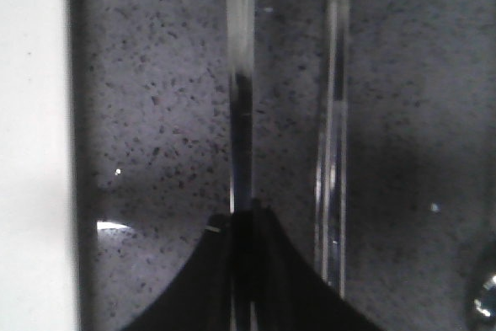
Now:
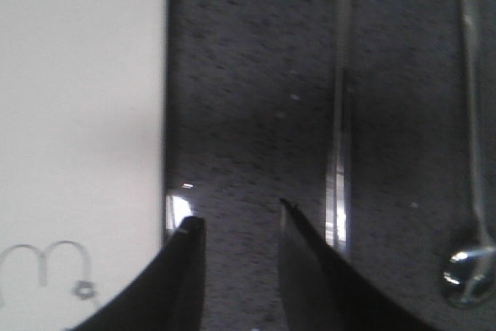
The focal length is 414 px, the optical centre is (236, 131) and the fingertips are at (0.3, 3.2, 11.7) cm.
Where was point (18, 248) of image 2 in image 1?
out of view
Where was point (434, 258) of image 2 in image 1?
[459, 280]
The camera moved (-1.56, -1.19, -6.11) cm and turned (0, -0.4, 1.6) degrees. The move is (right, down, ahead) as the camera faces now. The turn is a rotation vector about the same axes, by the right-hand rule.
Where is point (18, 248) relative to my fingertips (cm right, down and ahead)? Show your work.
Match in image 1: out of view, so can't triangulate
Estimated depth ~ 21.5 cm
Right of the camera = (x - centre x) * depth / focal length = (18 - 236) * 21.5 / 414 = -11.3 cm
Down from the camera = (y - centre y) * depth / focal length = (248 - 131) * 21.5 / 414 = 6.1 cm
From the fingertips = (right, down, depth) - fingertips = (-11.3, 6.1, 21.5) - (0.3, 3.2, 11.7) = (-11.6, 2.9, 9.8) cm
Is that point where the fingertips would close? no
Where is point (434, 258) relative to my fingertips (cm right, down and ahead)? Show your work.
Match in image 1: (459, 280)
Lens distortion: small
Corrected for the turn = (459, 280) rotated by (0, 0.4, -1.6) degrees = (467, 274)
Shift in x = 467 - 434 = 33 px
Pixels from centre = 467 - 236 = 231 px
Depth = (focal length * move right - pixels from centre * move ahead) / shift = (414 * (-1.56) - 231 * (-6.11)) / 33 = (-645.84 - (-1411.41)) / 33 = 765.57 / 33 = 23.2 cm
Right of the camera ~ 11.0 cm
Down from the camera ~ 7.0 cm
From the fingertips = (right, down, depth) - fingertips = (11.0, 7.0, 23.2) - (0.3, 3.2, 11.7) = (10.7, 3.8, 11.5) cm
Is that point where the fingertips would close? no
